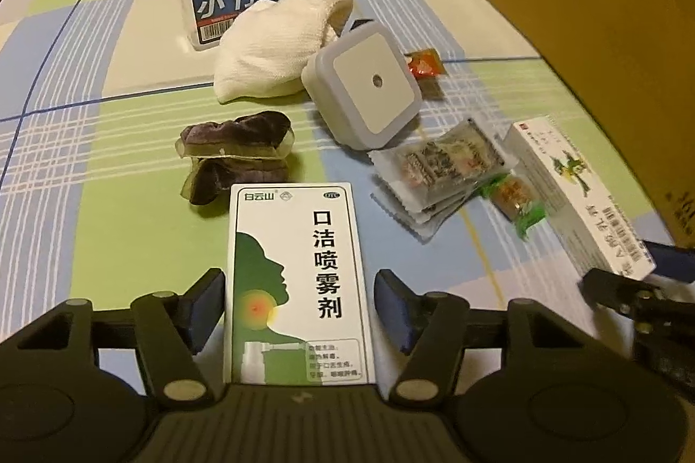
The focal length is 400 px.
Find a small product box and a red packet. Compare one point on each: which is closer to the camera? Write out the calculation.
Small product box: pixel (295, 285), depth ≈ 13.6 cm
Red packet: pixel (425, 64), depth ≈ 26.0 cm
Comparison: 13.6 < 26.0
Answer: small product box
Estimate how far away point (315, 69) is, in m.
0.208
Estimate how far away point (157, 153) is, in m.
0.237
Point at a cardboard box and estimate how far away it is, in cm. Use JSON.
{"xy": [626, 31], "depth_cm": 20.6}
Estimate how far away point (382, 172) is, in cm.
20.6
